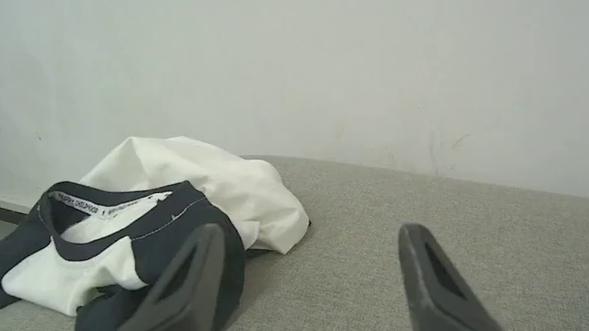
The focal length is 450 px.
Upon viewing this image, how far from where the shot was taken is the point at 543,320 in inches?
11.06

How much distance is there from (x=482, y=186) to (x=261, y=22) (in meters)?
0.39

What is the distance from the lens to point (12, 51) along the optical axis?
0.93 metres

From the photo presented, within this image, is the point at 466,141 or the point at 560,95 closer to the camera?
the point at 560,95

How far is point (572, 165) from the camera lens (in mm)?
569

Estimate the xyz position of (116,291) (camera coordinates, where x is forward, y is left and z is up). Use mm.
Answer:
(304, 116, -82)

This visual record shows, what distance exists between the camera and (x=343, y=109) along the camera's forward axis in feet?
2.23

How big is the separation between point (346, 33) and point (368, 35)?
1.18 inches

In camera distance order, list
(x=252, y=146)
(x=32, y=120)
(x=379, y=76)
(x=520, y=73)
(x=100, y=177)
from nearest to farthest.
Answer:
1. (x=100, y=177)
2. (x=520, y=73)
3. (x=379, y=76)
4. (x=252, y=146)
5. (x=32, y=120)

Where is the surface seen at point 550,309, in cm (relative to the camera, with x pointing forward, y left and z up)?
(28.9, -17.1, -9.6)

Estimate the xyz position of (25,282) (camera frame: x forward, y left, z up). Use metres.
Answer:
(0.373, 0.214, -0.094)

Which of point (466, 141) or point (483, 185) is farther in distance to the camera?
point (466, 141)

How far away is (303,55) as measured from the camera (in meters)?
0.67

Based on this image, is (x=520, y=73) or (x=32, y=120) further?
(x=32, y=120)

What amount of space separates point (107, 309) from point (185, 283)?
23.3cm

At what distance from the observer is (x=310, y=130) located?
717 mm

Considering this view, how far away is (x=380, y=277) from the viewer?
336 mm

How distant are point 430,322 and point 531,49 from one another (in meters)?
0.55

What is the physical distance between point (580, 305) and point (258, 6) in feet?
1.80

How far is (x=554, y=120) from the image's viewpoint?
21.88 inches

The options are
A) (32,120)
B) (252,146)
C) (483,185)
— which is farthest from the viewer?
(32,120)

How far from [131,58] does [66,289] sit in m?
0.55

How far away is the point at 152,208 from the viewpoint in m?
0.32
